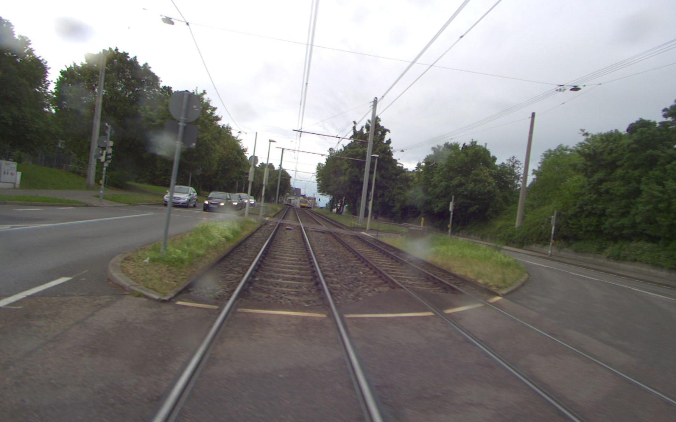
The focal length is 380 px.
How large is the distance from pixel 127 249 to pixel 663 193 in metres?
26.5

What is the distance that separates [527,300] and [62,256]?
9253 mm

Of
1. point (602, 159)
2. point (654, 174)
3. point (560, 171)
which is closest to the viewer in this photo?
point (654, 174)

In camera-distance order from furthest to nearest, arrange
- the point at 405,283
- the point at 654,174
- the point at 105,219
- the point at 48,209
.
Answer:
the point at 654,174, the point at 48,209, the point at 105,219, the point at 405,283

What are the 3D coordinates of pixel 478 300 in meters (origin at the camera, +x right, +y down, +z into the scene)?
(2.89, 1.76, 7.80)

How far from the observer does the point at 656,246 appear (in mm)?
22426

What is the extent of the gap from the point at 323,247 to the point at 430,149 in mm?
42600

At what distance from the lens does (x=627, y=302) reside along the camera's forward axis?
32.8 feet

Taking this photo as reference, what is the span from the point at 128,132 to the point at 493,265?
3857 centimetres

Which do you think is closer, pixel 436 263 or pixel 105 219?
pixel 436 263

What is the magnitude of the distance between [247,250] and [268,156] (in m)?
15.1

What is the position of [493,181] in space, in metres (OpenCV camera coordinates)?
(16.95, -3.12, 41.48)

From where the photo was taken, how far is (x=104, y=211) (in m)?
19.2

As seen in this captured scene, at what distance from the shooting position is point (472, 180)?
42.9m

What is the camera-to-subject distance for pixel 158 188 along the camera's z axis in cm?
5638

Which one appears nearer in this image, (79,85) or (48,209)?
(48,209)

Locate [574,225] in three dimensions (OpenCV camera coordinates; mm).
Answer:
(18260, 1068, 29169)

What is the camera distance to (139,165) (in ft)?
132

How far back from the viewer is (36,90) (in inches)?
1001

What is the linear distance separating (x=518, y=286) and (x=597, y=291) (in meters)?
3.58

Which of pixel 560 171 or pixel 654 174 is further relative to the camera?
pixel 560 171

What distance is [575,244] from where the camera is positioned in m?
28.4

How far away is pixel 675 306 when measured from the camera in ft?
34.2
